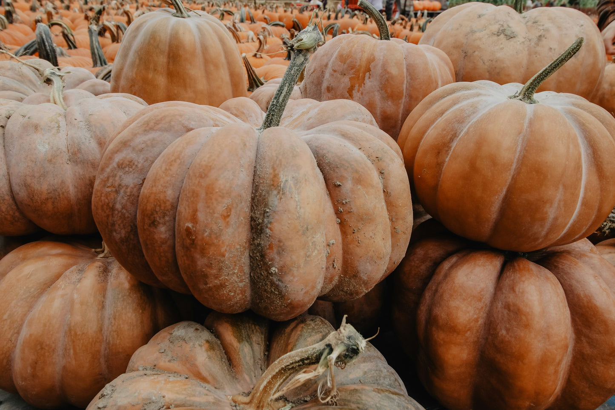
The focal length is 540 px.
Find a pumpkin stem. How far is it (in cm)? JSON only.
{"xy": [304, 359], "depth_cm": 46.3}
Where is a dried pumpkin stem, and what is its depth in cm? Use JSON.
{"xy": [293, 72], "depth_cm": 59.2}
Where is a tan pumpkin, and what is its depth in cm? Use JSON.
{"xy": [254, 369], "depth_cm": 57.6}
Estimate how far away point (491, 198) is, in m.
0.623
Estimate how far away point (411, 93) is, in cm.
87.4
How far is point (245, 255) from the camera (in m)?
0.533
